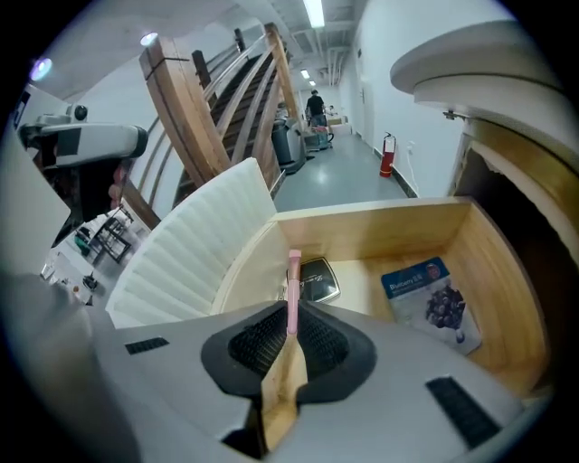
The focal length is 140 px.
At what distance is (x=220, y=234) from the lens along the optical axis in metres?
0.115

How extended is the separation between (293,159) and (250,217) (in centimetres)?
191.5

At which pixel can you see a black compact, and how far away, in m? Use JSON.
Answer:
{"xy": [317, 278], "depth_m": 0.175}

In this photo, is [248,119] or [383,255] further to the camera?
[248,119]

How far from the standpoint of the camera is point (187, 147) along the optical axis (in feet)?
1.473

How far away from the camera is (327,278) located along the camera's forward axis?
0.565 feet

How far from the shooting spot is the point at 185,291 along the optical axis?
0.083 meters

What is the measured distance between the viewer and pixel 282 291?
193 mm

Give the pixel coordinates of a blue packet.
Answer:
(431,300)

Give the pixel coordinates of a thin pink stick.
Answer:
(293, 291)

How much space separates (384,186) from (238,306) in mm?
1623

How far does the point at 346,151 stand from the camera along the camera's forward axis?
223.5 centimetres

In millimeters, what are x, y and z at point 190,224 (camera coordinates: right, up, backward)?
(-79, 7, -90)

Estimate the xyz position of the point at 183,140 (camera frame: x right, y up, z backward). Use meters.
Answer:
(-0.472, 0.399, -0.422)

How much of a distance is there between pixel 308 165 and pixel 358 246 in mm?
2194

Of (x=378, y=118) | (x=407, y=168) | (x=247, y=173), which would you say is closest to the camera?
(x=247, y=173)

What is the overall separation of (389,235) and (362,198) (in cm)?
121.8

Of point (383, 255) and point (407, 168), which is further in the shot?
point (407, 168)

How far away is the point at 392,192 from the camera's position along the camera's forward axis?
1168mm

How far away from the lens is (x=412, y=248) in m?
0.165
